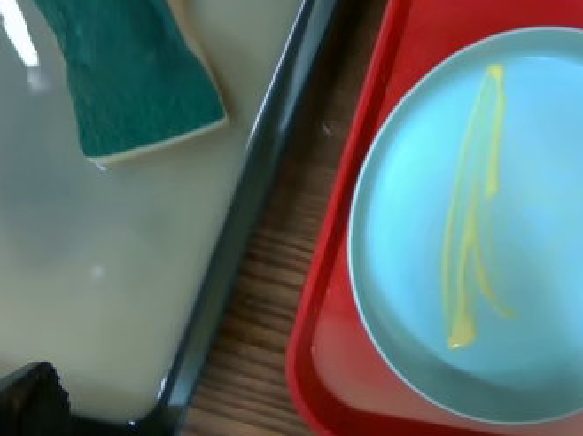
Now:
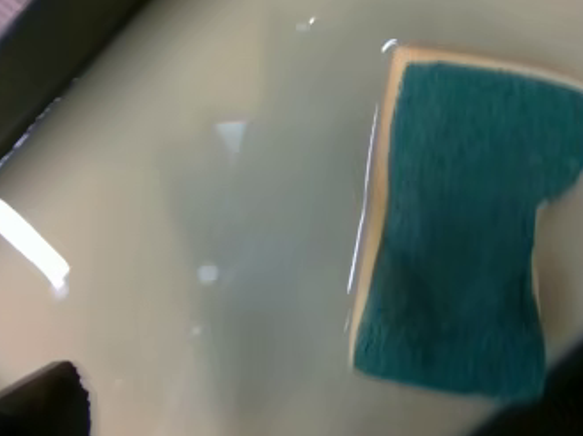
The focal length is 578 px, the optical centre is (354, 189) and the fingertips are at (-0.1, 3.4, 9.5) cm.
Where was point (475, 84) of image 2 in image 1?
out of view
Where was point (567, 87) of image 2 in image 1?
out of view
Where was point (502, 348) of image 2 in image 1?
[173, 87]
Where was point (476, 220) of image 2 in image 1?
[108, 8]
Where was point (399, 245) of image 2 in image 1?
[73, 56]
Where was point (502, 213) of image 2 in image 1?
out of view
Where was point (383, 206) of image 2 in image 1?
[53, 36]
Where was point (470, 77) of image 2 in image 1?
out of view
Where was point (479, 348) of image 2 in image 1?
[156, 95]
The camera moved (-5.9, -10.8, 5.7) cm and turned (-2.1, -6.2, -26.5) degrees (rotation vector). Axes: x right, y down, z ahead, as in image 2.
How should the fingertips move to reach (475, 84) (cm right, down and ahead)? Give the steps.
In image 1: out of view, so can't triangulate
Depth ≈ 14.2 cm
Right of the camera = (x - centre x) × depth / focal length = (475 - 354) × 14.2 / 578 = 3.0 cm
Down from the camera = (y - centre y) × depth / focal length = (84 - 189) × 14.2 / 578 = -2.6 cm
From the fingertips = (right, down, depth) - fingertips = (3.0, -2.6, 14.2) - (-0.1, 3.4, 9.5) = (3.1, -6.0, 4.7) cm
Between the fingers? no
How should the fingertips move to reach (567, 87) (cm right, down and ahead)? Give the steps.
In image 1: out of view, so can't triangulate
Depth ≈ 14.3 cm
Right of the camera = (x - centre x) × depth / focal length = (567 - 354) × 14.3 / 578 = 5.3 cm
Down from the camera = (y - centre y) × depth / focal length = (87 - 189) × 14.3 / 578 = -2.5 cm
From the fingertips = (right, down, depth) - fingertips = (5.3, -2.5, 14.3) - (-0.1, 3.4, 9.5) = (5.4, -5.9, 4.8) cm
Between the fingers? no
